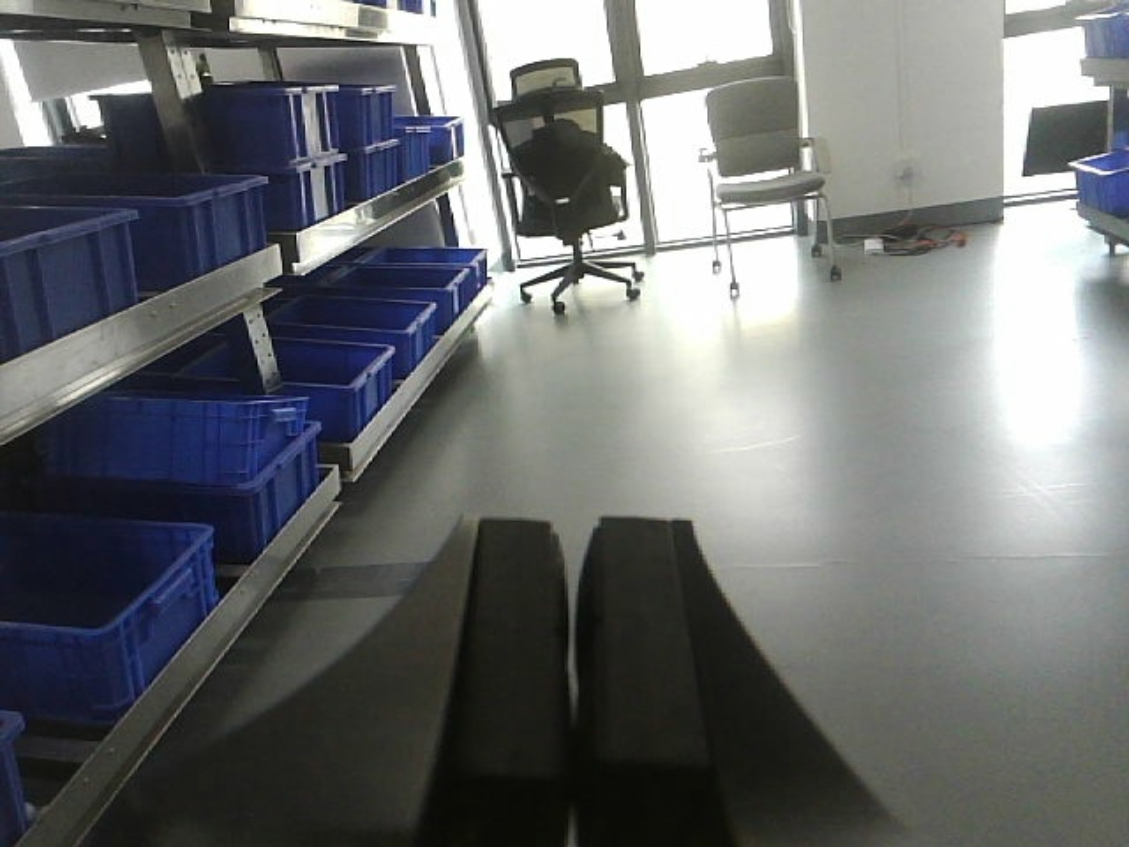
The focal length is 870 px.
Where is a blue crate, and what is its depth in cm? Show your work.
Location: (374, 166)
Opposite edges: (373, 145), (373, 196)
Apparent size = 196 - 145 = 51 px
Real size ≈ 14.1 cm
Distance = focal length * real size / apparent size = 870 * 14.1 / 51 = 240.5 cm
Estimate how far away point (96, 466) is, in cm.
166.7
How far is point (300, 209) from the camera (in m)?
2.031
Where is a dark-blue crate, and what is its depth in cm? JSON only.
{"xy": [103, 599], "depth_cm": 155.5}
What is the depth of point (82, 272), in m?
1.295
